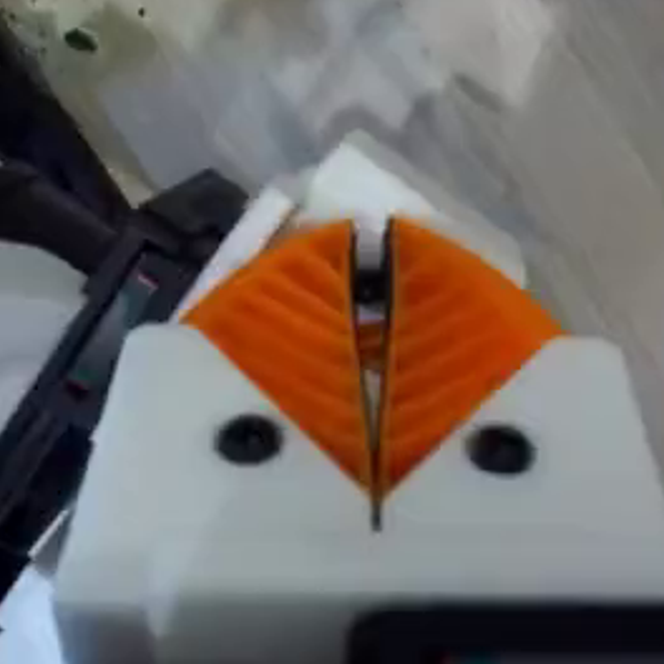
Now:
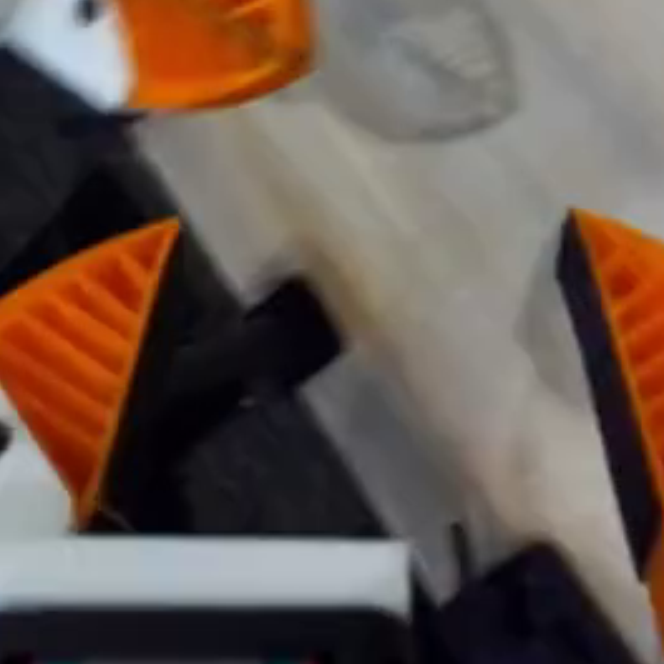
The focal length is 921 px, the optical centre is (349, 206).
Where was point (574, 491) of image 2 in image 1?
out of view
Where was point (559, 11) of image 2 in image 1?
[584, 313]
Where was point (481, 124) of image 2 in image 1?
hidden
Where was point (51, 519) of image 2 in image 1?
on the gripper
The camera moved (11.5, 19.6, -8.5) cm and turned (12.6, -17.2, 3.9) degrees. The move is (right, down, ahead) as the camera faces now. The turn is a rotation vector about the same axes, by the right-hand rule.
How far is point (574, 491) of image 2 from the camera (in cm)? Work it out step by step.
In image 1: out of view, so can't triangulate
Depth: about 40.6 cm
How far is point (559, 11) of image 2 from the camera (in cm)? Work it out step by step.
In image 1: (584, 313)
Lens distortion: small
With the camera's turn undone = (584, 313) rotated by (-12.6, 17.2, -3.9) degrees = (955, 530)
Disparity in y = 530 - 11 = 519 px
Pixels from centre = 530 - 206 = 324 px
Depth = (focal length * move down - pixels from centre * move ahead) / disparity = (921 * 19.6 - 324 * (-8.5)) / 519 = (18051.6 - (-2754)) / 519 = 20805.6 / 519 = 40.1 cm
